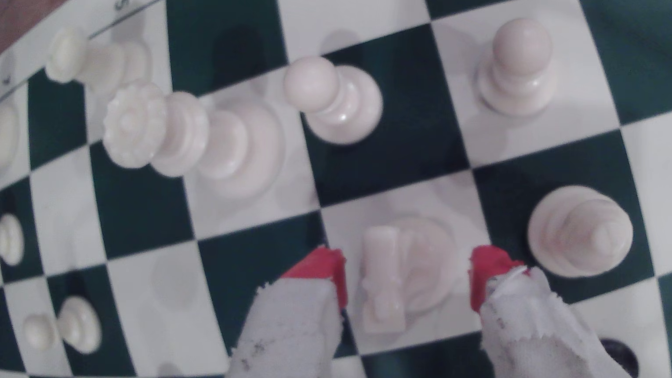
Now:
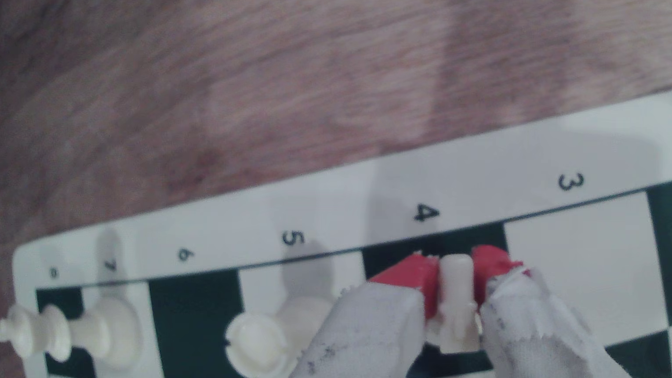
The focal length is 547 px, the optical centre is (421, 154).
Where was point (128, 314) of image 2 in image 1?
[11, 112]
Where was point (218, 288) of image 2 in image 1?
hidden
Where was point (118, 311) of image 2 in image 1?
[6, 113]
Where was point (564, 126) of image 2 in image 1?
out of view
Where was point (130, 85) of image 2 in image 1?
out of view
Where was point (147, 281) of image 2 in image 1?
[27, 80]
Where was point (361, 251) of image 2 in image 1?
out of view
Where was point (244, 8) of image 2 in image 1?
out of view
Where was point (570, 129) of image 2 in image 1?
out of view
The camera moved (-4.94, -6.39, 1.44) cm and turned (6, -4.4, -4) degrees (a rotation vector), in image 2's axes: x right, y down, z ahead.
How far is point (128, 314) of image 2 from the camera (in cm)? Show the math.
In image 1: (11, 112)
Lens distortion: too large to triangulate
Depth ≈ 14.7 cm
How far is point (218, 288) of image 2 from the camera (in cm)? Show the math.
In image 1: hidden, so can't triangulate
Depth ≈ 14.6 cm
